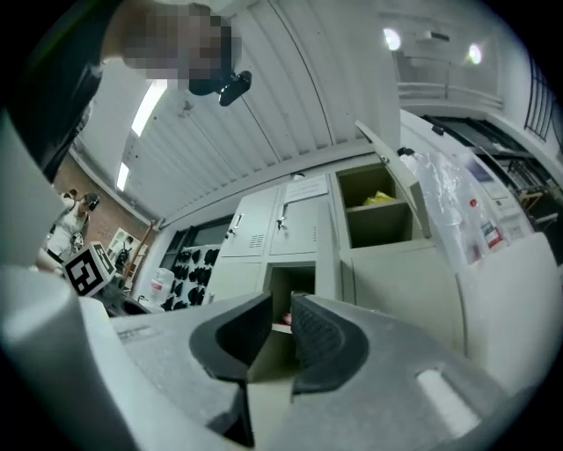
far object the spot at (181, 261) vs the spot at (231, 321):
The spot at (181, 261)
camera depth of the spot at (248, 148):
5.3 feet
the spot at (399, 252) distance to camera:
1.0 feet
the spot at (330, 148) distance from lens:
4.7 feet
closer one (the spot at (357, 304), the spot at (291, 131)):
The spot at (357, 304)
